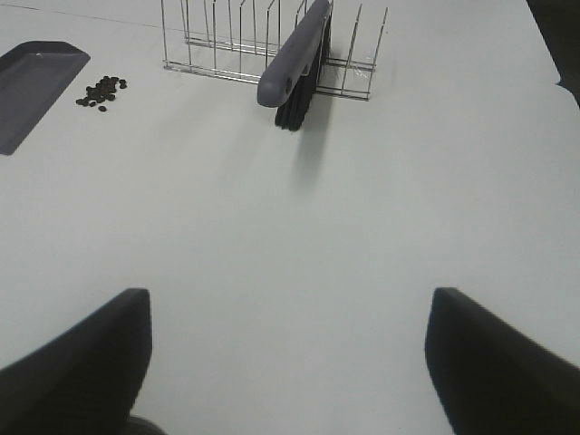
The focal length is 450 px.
Depth of the beans at pixel column 101, row 92 from the viewer (cm)? roughly 61 cm
what is distance of the spot at pixel column 422, row 130 to the camera
(in cm) roughly 60 cm
What's the camera's distance to the spot at pixel column 340, row 243 (cm)? roughly 46 cm
What's the range from the camera to the spot at pixel column 92, row 296 (cm)? roughly 41 cm
